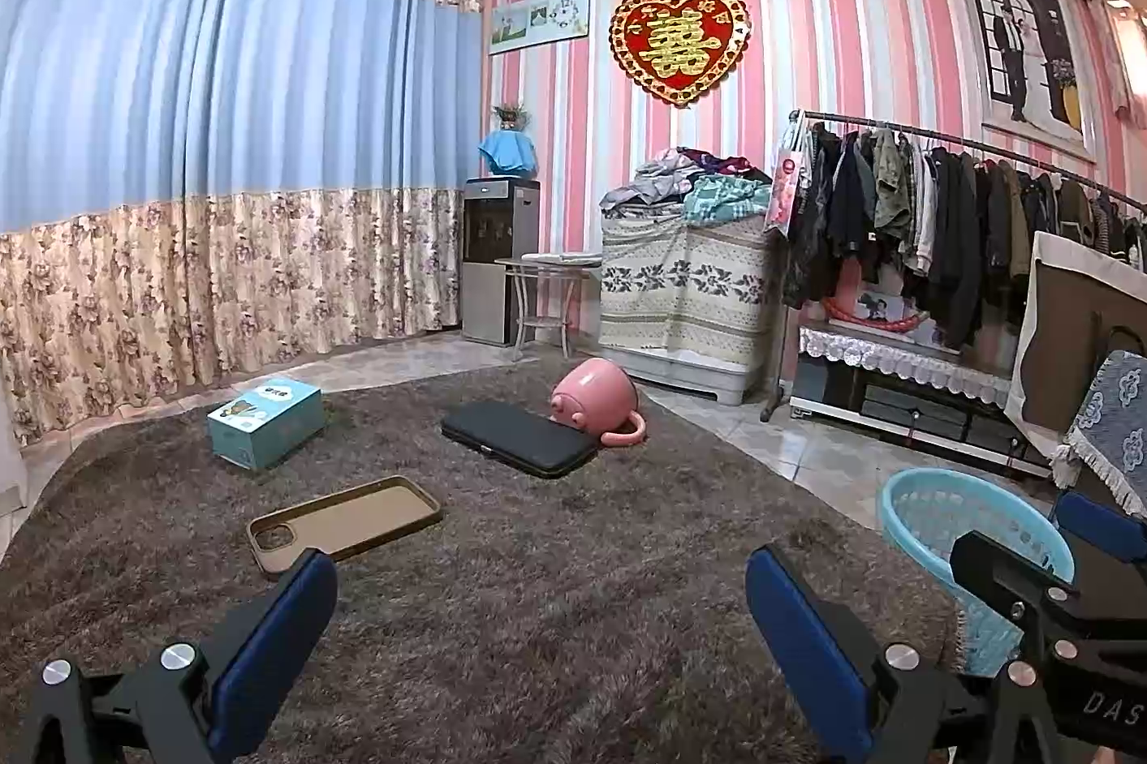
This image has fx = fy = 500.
Input: Do you know how wide the pink piggy bank located at (594, 399) is?
a) 6.4 centimeters
b) 9.6 centimeters
c) 4.3 centimeters
Output: b) 9.6 centimeters
Input: Given the basket located at (928, 509) and the rug located at (540, 692), return the one closer to the camera.
a) the basket
b) the rug
Output: b) the rug
Input: Need the closer of the teal box located at (256, 428) and the pink piggy bank located at (594, 399) to the camera.
a) the pink piggy bank
b) the teal box
Output: b) the teal box
